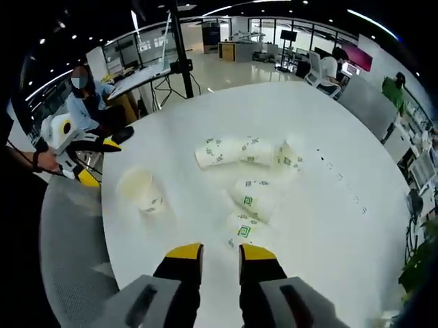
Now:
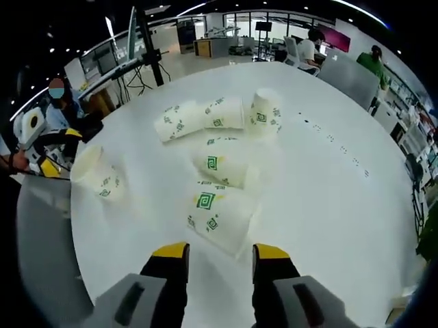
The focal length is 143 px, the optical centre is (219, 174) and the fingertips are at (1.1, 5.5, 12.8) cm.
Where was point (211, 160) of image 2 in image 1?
[248, 198]
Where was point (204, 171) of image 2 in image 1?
[238, 203]
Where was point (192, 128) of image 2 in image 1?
[229, 160]
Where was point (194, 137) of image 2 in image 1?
[229, 167]
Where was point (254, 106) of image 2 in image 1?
[282, 151]
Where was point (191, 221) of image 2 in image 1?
[230, 242]
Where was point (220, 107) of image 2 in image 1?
[255, 147]
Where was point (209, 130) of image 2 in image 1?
[242, 162]
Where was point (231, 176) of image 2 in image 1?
[262, 213]
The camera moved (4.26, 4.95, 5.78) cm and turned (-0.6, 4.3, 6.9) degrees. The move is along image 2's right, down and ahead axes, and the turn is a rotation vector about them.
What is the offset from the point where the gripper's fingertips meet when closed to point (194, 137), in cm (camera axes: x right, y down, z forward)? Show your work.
Match in image 1: (229, 167)
Lens distortion: small
With the camera's turn undone = (229, 167) rotated by (0.6, -4.3, -6.9) degrees = (217, 165)
Shift in y = 165 − 137 = 28 px
Pixels from centre = 165 − 174 = -9 px
Depth = (focal length × move down − pixels from centre × move ahead) / shift = (143 × 4.95 − (-9) × 5.78) / 28 = (707.85 − (-52.02)) / 28 = 759.87 / 28 = 27.1 cm
Right of the camera ≈ -4.9 cm
Down from the camera ≈ -7.3 cm
Offset = (right, down, depth) − fingertips = (-4.9, -7.3, 27.1) − (1.1, 5.5, 12.8) = (-6.0, -12.8, 14.3) cm
If I closed now, would that point be between the fingertips? no
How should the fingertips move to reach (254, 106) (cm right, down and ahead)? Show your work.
Match in image 1: (282, 151)
Lens distortion: too large to triangulate
Estimated depth ≈ 21.5 cm
Right of the camera ≈ 5.7 cm
Down from the camera ≈ -11.4 cm
Offset = (right, down, depth) − fingertips = (5.7, -11.4, 21.5) − (1.1, 5.5, 12.8) = (4.6, -16.9, 8.7) cm
If I closed now, would that point be between the fingertips? no
